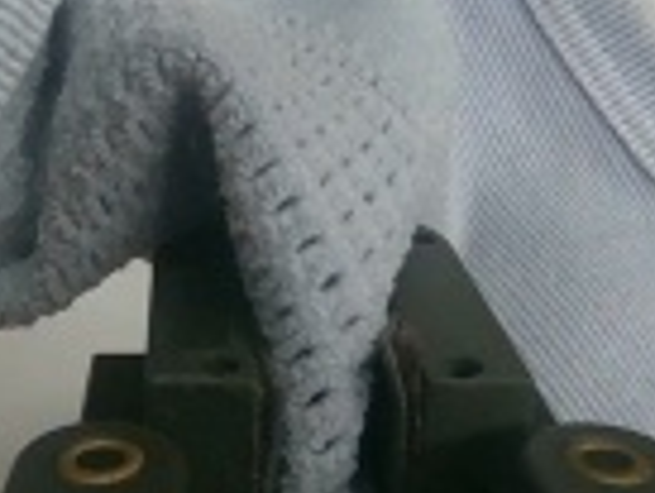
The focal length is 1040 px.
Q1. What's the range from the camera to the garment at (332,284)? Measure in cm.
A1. That's 8.7 centimetres.

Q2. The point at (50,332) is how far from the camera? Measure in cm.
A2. Looks like 28.3 centimetres.

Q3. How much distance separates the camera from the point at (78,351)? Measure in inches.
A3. The depth is 11.2 inches.

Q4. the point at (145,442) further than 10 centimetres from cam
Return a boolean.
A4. false

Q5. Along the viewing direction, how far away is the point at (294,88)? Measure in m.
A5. Looks like 0.094 metres.

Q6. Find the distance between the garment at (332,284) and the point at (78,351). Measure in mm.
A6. I'd say 211 millimetres.

